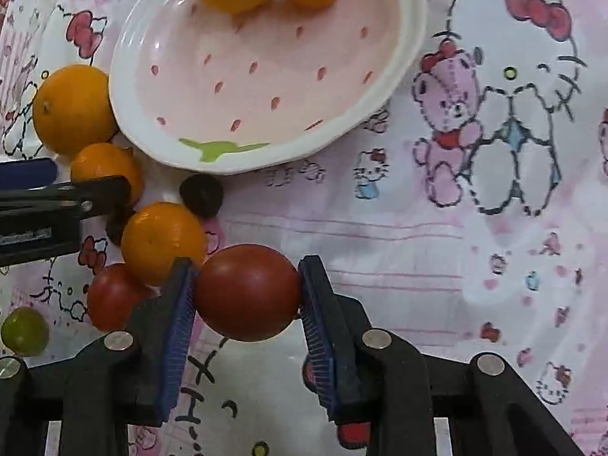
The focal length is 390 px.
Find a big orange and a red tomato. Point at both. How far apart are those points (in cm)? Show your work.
Big orange: pixel (72, 108), depth ≈ 21.8 cm
Red tomato: pixel (247, 292), depth ≈ 10.4 cm
Offset in the image plane ≈ 13.0 cm
Depth offset = 21.8 - 10.4 = 11.4 cm
Total distance = sqrt(offset in the image plane^2 + depth offset^2) = sqrt(13.0^2 + 11.4^2) = 17.3 cm
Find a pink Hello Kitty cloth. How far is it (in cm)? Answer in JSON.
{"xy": [544, 192], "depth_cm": 13.8}
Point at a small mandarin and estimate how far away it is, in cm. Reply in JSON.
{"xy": [103, 167], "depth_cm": 20.2}
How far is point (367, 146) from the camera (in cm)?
17.6
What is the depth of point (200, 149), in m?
0.20
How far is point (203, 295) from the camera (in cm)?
10.9
